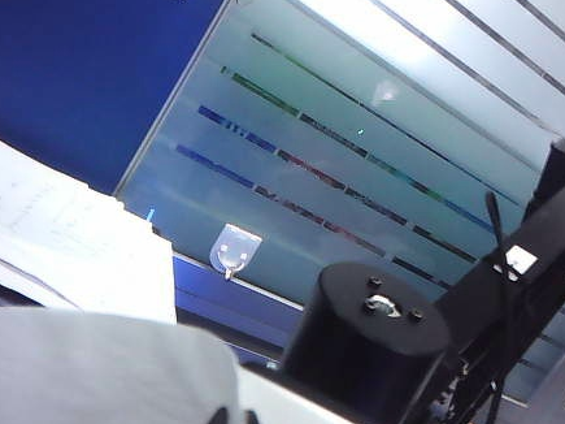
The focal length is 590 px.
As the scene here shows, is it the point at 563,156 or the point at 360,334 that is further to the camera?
the point at 563,156

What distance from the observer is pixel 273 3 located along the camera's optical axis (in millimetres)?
740

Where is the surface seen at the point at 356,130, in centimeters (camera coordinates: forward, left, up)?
(84.3, -10.7, 11.7)

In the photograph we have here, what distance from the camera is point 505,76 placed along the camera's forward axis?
0.866 meters

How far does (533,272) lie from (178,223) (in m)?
0.534

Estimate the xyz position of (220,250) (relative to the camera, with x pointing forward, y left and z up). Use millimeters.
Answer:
(851, 89, -55)

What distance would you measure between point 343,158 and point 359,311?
61.6 centimetres

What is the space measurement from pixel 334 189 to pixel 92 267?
428 millimetres

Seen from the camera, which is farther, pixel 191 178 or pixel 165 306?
pixel 191 178

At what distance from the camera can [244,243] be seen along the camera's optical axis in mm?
860

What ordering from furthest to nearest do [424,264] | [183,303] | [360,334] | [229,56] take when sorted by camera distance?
1. [424,264]
2. [183,303]
3. [229,56]
4. [360,334]

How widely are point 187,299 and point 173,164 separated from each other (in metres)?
0.207

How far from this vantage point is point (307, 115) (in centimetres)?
81.4

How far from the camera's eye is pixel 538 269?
397 millimetres

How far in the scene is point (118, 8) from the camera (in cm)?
62.7

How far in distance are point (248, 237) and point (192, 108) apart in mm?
206

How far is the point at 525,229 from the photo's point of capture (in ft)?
1.381

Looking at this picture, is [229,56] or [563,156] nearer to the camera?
[563,156]

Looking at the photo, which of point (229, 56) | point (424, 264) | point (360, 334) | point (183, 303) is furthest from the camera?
point (424, 264)

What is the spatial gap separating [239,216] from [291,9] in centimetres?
29.4

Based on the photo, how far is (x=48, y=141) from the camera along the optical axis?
66.4cm

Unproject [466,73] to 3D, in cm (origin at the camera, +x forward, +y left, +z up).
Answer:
(85.1, -27.0, 20.3)

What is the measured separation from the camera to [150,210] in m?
0.808
